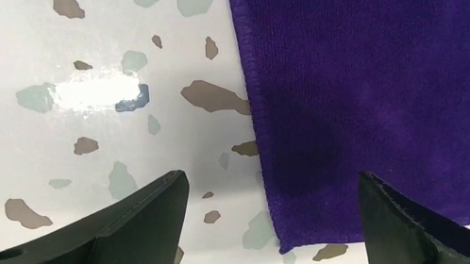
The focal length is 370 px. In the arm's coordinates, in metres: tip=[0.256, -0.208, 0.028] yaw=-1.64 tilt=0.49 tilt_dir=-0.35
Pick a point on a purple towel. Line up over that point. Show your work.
Purple towel: at (411, 20)
Where the gripper would land: (266, 158)
Offset right in the image ≈ 0.061 m
Offset up in the image ≈ 0.059 m
Image right, in the arm's axes = (cos(yaw), sin(yaw)) = (cos(-1.64), sin(-1.64)) = (-0.069, -0.998)
Image up, in the arm's axes = (-sin(yaw), cos(yaw)) = (0.998, -0.069)
Move = offset right * image right + offset up * image up = 0.061 * (-0.069, -0.998) + 0.059 * (0.998, -0.069) = (0.055, -0.065) m
Goal = tip + move = (0.256, -0.208) + (0.055, -0.065) = (0.311, -0.273) m
Length of the move = sqrt(0.055^2 + (-0.065)^2) = 0.085 m
Lined up to begin with (within 0.02 m)? 0.085 >= 0.02, so no
